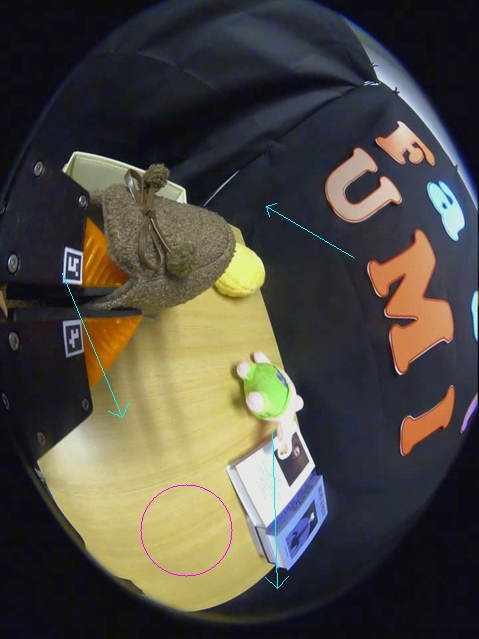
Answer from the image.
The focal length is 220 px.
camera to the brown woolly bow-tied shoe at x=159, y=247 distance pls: The depth is 114 millimetres.
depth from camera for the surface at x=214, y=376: Roughly 451 millimetres.
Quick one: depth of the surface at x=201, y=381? 417 millimetres, roughly.
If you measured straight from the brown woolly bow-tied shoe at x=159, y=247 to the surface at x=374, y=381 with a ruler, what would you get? They're about 692 millimetres apart.
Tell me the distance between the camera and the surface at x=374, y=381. Roughly 514 millimetres from the viewpoint.
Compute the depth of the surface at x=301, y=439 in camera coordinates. It's about 535 millimetres away.
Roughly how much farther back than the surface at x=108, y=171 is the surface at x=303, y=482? Looks like 221 millimetres.
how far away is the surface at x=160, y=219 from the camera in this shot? Roughly 119 millimetres.
